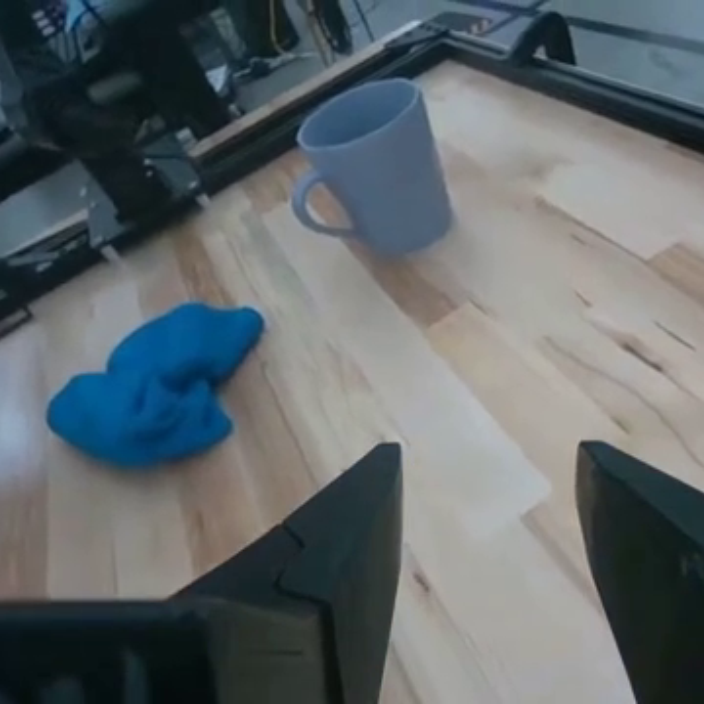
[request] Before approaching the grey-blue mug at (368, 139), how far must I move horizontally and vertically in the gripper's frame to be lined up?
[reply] 0.049 m left; 0.042 m up
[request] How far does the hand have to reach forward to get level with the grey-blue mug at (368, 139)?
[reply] About 0.323 m
